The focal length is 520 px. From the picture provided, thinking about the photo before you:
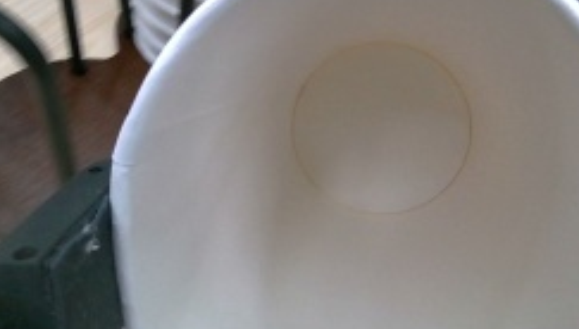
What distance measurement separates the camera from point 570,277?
0.269 ft

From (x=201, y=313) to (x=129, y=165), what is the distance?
3.2 centimetres

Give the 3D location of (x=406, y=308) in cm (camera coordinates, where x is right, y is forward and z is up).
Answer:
(2.5, 10.9, -3.0)

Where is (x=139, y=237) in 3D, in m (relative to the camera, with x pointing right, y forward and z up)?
(-0.023, 0.080, -0.011)

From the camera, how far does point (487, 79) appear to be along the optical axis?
0.103 m

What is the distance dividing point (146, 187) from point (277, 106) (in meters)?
0.054

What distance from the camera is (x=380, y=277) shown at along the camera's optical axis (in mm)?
122

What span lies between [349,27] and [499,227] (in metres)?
0.051

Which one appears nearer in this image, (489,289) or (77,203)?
(77,203)

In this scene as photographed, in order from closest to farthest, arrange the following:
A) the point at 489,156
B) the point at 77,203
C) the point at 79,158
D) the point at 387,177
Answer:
1. the point at 77,203
2. the point at 489,156
3. the point at 387,177
4. the point at 79,158

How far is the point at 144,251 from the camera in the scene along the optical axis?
0.081 meters

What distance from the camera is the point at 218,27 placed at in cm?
7.3

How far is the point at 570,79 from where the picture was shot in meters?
0.075

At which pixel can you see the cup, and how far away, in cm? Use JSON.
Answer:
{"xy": [389, 206], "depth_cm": 15.0}

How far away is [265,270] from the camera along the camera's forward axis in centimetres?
11.3

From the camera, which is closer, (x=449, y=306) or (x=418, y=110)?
(x=449, y=306)

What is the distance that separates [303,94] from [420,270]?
0.184 ft

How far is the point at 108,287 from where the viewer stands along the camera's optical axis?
7.7cm
